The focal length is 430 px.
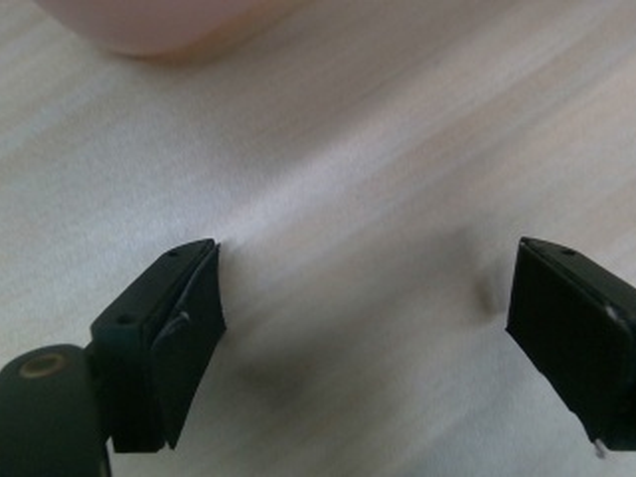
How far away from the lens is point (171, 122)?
0.106 metres

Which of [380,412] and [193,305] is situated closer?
[193,305]

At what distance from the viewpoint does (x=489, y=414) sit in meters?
0.111

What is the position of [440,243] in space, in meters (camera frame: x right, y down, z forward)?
(0.031, 0.001, 0.110)

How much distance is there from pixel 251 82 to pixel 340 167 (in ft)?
0.100

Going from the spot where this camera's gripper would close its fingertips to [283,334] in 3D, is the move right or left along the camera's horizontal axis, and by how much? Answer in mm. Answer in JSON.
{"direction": "left", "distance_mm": 20}

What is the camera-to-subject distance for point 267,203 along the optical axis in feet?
0.352

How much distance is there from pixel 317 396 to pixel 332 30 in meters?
0.092

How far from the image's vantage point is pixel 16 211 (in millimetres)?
103

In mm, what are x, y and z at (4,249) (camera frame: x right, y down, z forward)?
(-74, 3, 103)

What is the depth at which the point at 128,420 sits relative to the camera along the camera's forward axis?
2.56 inches

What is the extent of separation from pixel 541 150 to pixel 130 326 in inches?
4.17

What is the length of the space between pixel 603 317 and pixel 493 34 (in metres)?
0.079

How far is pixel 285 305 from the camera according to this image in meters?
0.107

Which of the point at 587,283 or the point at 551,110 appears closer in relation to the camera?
the point at 587,283

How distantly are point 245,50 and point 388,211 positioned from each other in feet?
0.176

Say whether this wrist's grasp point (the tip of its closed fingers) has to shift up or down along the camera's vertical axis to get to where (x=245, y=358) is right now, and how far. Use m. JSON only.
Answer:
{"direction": "down", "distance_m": 0.022}

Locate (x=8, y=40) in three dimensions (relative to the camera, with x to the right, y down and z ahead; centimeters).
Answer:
(-7.3, -4.7, 10.3)

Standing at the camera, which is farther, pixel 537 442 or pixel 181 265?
pixel 537 442

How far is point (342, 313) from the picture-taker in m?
0.108

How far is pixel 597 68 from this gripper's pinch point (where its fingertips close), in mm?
83

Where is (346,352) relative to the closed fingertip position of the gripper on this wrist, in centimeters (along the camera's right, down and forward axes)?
(-0.4, 2.1, -0.5)

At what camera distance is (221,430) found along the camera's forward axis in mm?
106

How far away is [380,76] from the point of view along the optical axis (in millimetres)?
109

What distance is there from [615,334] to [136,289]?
0.076 m
